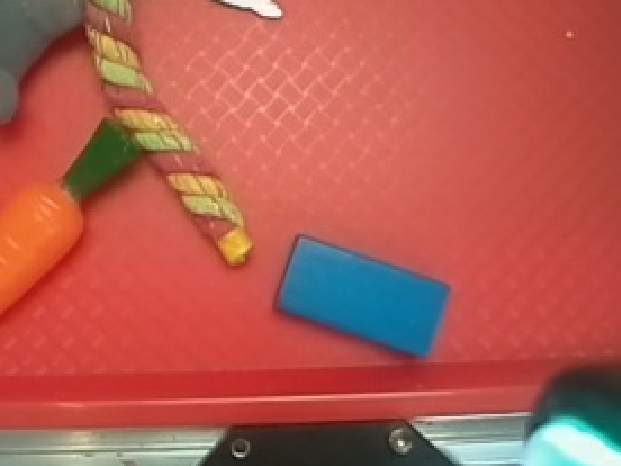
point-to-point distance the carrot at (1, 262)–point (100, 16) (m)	0.099
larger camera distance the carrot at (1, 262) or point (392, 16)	point (392, 16)
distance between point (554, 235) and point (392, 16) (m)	0.111
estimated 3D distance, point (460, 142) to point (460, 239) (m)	0.039
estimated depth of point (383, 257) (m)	0.300
